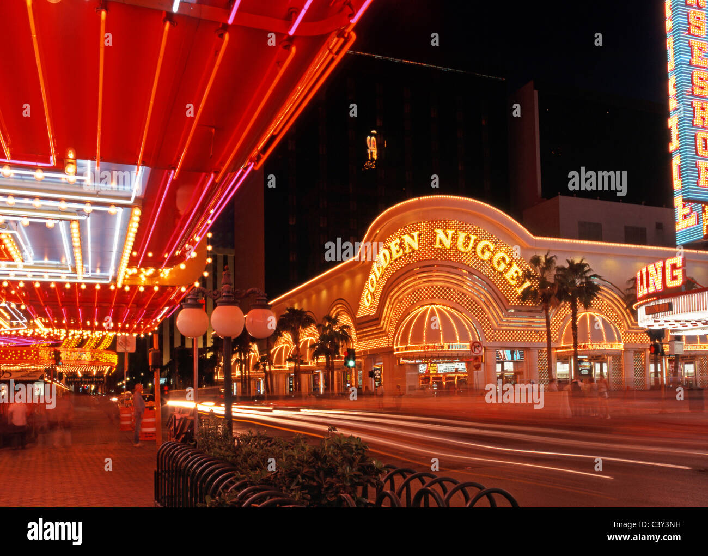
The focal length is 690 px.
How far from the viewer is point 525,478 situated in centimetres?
1203

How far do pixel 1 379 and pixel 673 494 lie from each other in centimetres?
2105

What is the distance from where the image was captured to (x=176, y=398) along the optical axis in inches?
1796

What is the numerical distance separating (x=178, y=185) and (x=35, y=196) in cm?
205

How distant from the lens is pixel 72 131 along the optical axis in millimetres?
7145

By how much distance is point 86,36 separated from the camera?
208 inches

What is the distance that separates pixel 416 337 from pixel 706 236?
27.9 m

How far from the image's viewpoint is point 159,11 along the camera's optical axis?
5.03 meters

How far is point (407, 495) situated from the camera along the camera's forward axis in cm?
597

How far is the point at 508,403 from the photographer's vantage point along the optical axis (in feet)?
123

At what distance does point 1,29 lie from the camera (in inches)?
201

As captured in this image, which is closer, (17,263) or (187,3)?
(187,3)

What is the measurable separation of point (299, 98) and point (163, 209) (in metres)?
5.43

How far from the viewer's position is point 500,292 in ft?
174

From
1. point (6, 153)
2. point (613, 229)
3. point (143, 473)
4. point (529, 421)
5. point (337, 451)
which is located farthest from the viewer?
point (613, 229)

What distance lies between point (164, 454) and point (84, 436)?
16.5 m

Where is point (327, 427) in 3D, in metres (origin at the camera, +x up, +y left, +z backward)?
(-5.67, 1.03, -26.09)

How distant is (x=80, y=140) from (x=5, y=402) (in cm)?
1823

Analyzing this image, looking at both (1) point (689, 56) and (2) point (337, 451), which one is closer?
(2) point (337, 451)

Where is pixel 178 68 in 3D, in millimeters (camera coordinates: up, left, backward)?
(1804, 1512, -5918)

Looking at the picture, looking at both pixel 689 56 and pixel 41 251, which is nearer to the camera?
pixel 41 251

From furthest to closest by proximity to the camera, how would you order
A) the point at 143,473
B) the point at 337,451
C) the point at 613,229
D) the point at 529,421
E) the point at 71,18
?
the point at 613,229 > the point at 529,421 > the point at 143,473 > the point at 337,451 > the point at 71,18

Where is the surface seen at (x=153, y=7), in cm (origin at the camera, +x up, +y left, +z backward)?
(193, 143, -489)
